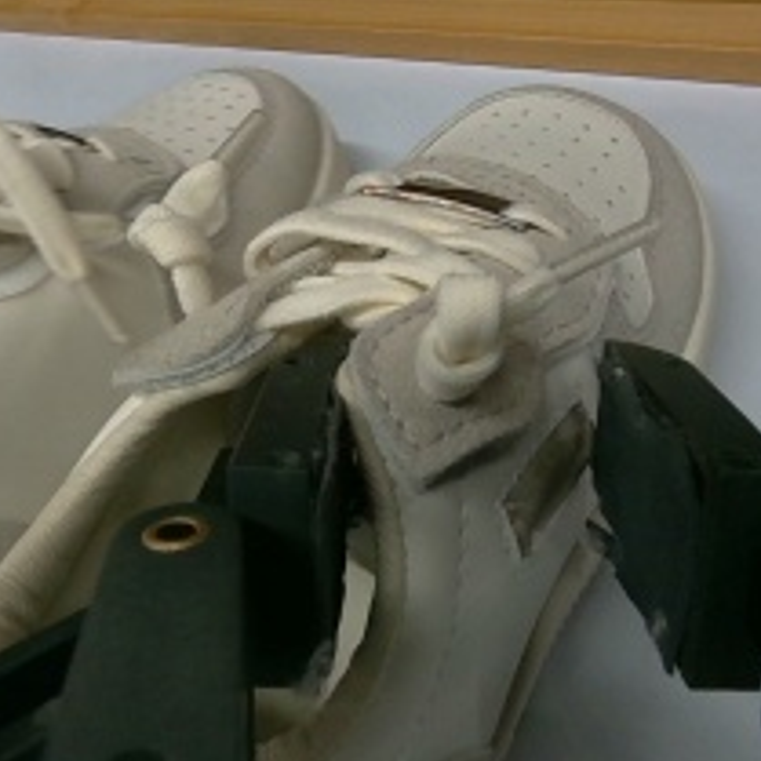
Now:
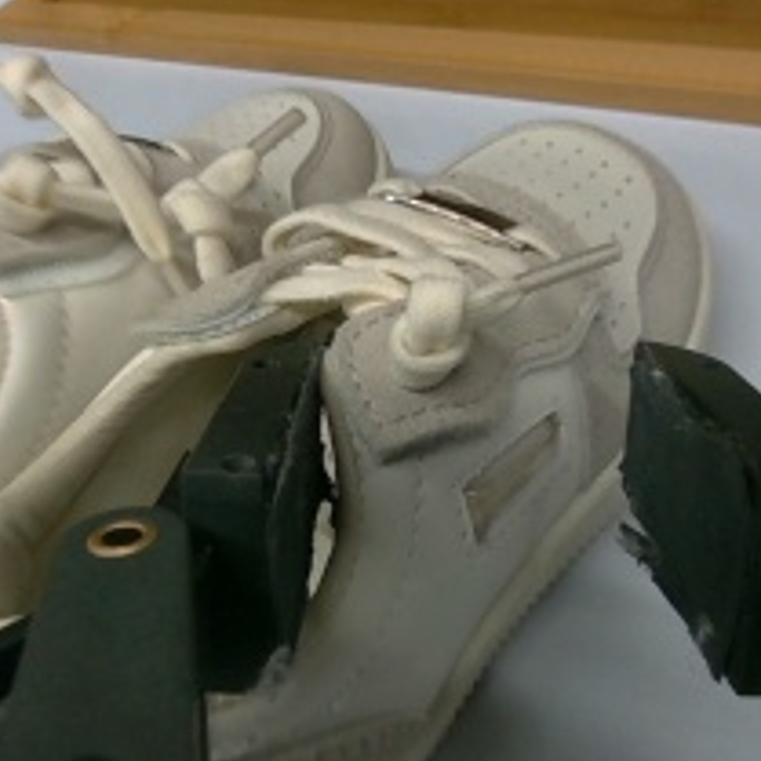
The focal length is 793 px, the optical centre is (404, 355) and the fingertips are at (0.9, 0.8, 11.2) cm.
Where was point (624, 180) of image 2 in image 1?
[610, 142]
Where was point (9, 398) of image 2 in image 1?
out of view
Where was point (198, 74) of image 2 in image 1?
[161, 53]
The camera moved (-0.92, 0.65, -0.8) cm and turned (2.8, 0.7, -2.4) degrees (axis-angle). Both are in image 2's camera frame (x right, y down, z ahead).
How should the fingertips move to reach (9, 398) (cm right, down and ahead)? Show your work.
In image 1: out of view, so can't triangulate
Depth ≈ 9.9 cm
Right of the camera = (x - centre x) * depth / focal length = (9 - 404) * 9.9 / 793 = -4.9 cm
Down from the camera = (y - centre y) * depth / focal length = (398 - 355) * 9.9 / 793 = 0.5 cm
Offset = (right, down, depth) - fingertips = (-4.9, 0.5, 9.9) - (0.9, 0.8, 11.2) = (-5.8, -0.3, -1.3) cm
Would the fingertips close on that exact spot? no
